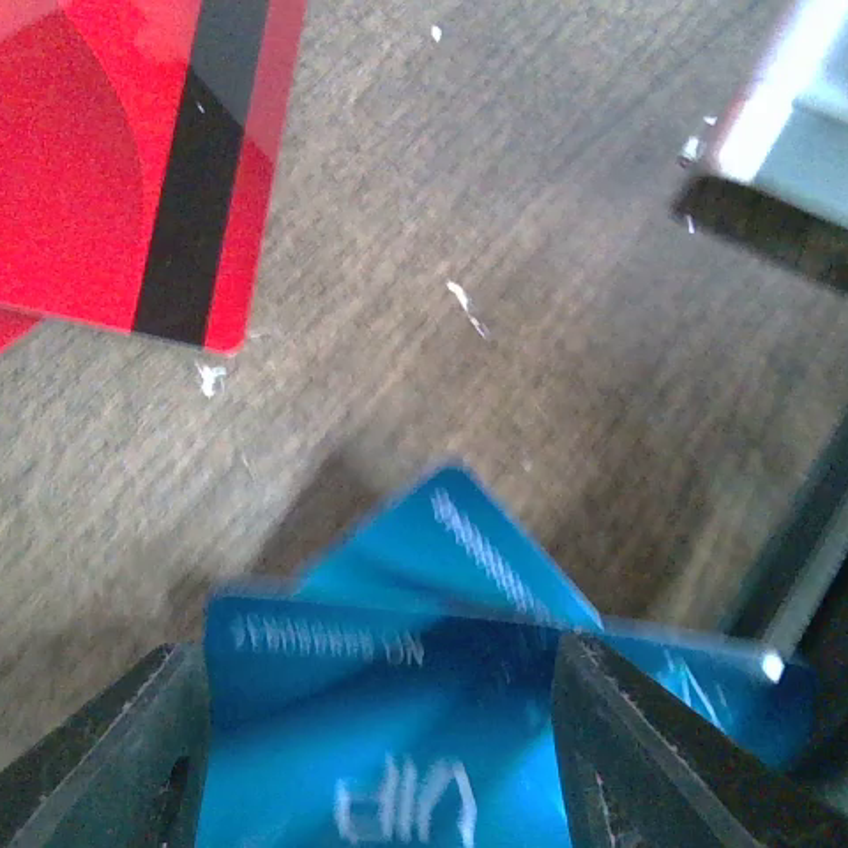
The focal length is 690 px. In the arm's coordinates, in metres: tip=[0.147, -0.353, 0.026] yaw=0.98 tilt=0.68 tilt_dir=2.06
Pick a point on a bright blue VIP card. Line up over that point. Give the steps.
Bright blue VIP card: at (338, 723)
Going straight down, the gripper lands at: (377, 679)
Error right in the image ≈ -0.006 m
Error up in the image ≈ -0.006 m
Image right, in the arm's axes = (cos(yaw), sin(yaw)) = (cos(0.98), sin(0.98)) = (0.557, 0.830)
Image up, in the arm's axes = (-sin(yaw), cos(yaw)) = (-0.830, 0.557)
Move = error right × image right + error up × image up = -0.006 × (0.557, 0.830) + (-0.006) × (-0.830, 0.557) = (0.002, -0.008) m
Goal = tip + move = (0.147, -0.353) + (0.002, -0.008) = (0.149, -0.361) m
Distance to move = √(0.002² + (-0.008)²) = 0.008 m
Lined up already (within 0.02 m)? 0.008 < 0.02, so yes
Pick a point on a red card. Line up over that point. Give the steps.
Red card: at (78, 172)
Going straight down, the gripper lands at: (377, 679)
Error right in the image ≈ -0.044 m
Error up in the image ≈ 0.075 m
Image right, in the arm's axes = (cos(yaw), sin(yaw)) = (cos(0.98), sin(0.98)) = (0.557, 0.830)
Image up, in the arm's axes = (-sin(yaw), cos(yaw)) = (-0.830, 0.557)
Move = error right × image right + error up × image up = -0.044 × (0.557, 0.830) + 0.075 × (-0.830, 0.557) = (-0.087, 0.005) m
Goal = tip + move = (0.147, -0.353) + (-0.087, 0.005) = (0.060, -0.348) m
Distance to move = √((-0.087)² + 0.005²) = 0.087 m
Lined up already (within 0.02 m)? 0.087 ≥ 0.02, so no
